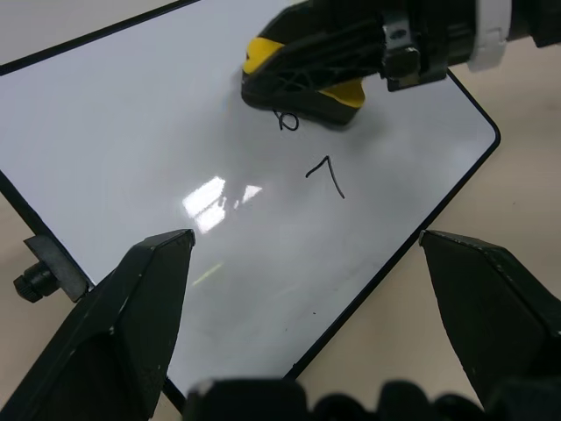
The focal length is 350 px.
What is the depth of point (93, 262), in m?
0.144
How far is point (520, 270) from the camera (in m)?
0.071
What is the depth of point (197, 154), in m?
0.183
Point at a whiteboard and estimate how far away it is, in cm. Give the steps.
Position in the image: (285, 240)
Edges: (145, 23), (361, 290)
Size in pixels = √((361 - 145)² + (290 - 23)²) = 343 px
Real size ≈ 19.3 cm
Depth = focal length · real size / size in pixels = 350 · 19.3 / 343 = 19.7 cm
